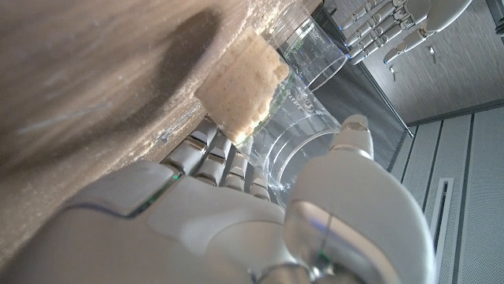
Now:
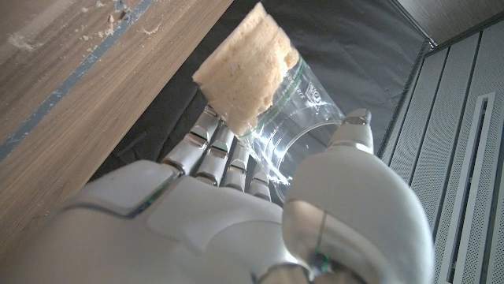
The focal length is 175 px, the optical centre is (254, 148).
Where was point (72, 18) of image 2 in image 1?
[121, 164]
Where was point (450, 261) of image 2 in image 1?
out of view
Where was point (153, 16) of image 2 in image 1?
[187, 120]
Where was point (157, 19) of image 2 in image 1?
[189, 120]
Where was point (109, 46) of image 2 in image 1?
[141, 159]
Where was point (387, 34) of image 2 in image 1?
[376, 121]
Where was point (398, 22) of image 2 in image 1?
[385, 112]
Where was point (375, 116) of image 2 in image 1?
hidden
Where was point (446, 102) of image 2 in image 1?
[414, 176]
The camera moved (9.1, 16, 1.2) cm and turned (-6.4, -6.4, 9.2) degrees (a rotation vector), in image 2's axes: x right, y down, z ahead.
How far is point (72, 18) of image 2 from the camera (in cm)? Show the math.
Match in image 1: (121, 164)
Lens distortion: small, but non-square pixels can throw off triangulation
Estimated depth ≈ 21.1 cm
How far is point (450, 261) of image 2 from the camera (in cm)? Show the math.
Match in image 1: out of view, so can't triangulate
Estimated depth ≈ 91.8 cm
